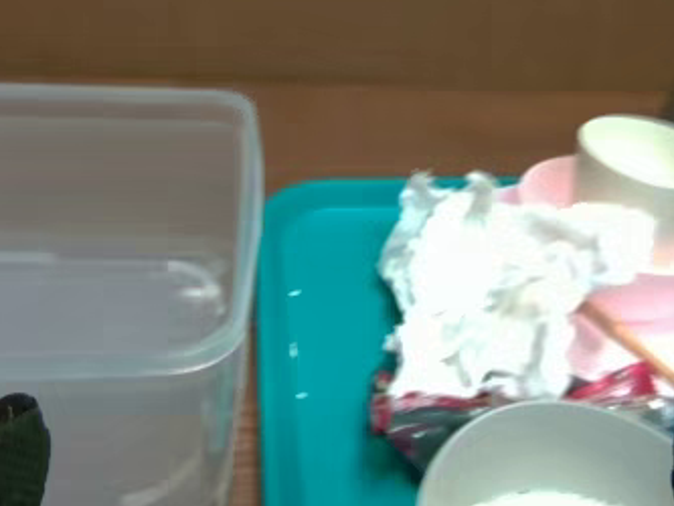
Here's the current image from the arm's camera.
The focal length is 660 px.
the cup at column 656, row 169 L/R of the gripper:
right
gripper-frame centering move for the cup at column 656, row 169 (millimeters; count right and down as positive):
(154, 65)
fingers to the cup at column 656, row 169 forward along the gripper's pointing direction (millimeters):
245
